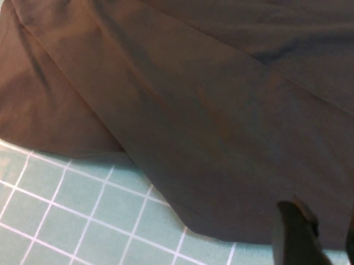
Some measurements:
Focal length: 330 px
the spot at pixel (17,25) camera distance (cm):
47.0
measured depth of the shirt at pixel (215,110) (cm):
35.6
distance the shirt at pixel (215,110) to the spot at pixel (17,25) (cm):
30.3
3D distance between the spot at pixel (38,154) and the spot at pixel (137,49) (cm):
16.7
